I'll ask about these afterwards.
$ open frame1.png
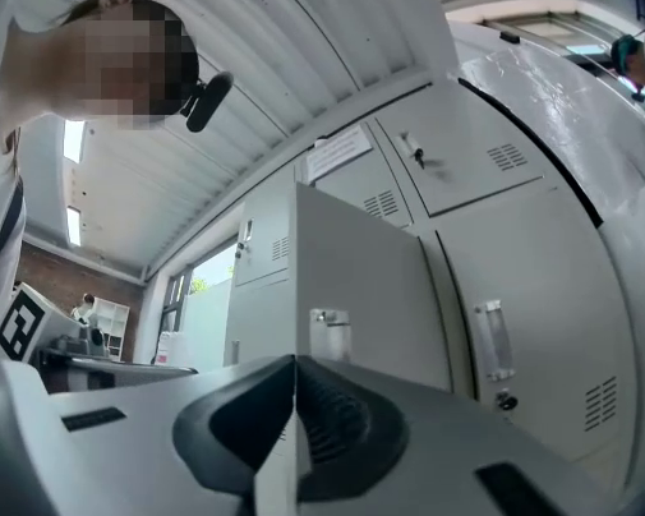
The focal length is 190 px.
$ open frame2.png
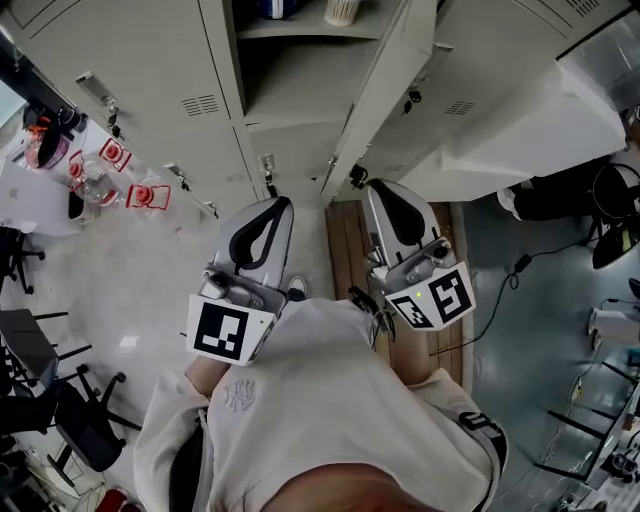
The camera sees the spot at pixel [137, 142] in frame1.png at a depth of 4.0 ft.
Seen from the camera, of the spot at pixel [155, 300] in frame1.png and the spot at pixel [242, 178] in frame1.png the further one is the spot at pixel [155, 300] in frame1.png.
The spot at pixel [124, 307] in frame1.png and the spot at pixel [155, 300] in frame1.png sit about 3.3 ft from each other.
